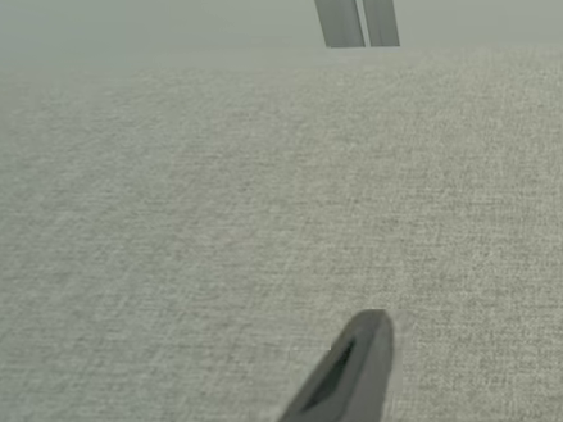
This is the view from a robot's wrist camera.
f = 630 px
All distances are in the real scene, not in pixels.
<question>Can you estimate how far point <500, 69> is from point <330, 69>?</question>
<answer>Straight line: 80 mm.</answer>
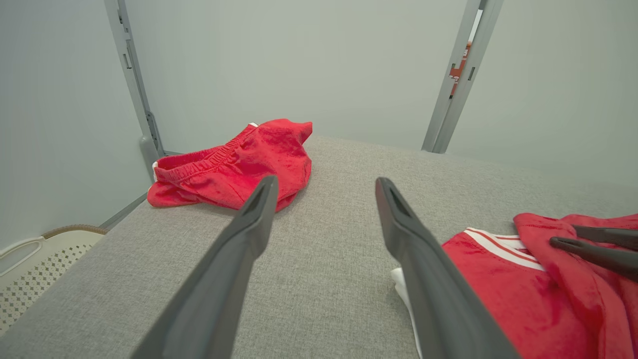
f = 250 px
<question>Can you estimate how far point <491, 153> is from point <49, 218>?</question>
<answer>Straight line: 1136 mm.</answer>
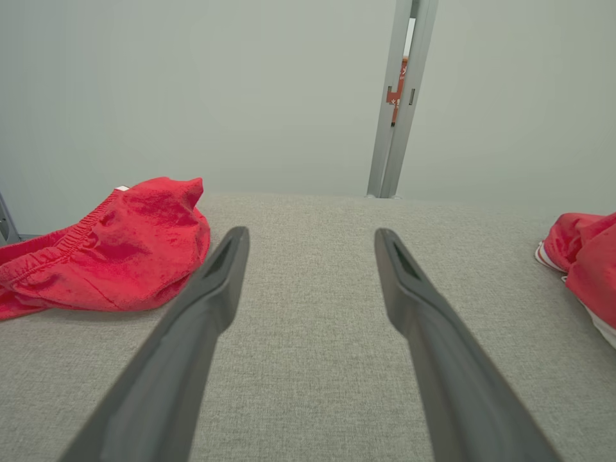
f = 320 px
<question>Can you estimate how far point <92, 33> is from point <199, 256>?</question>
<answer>Straight line: 623 mm.</answer>
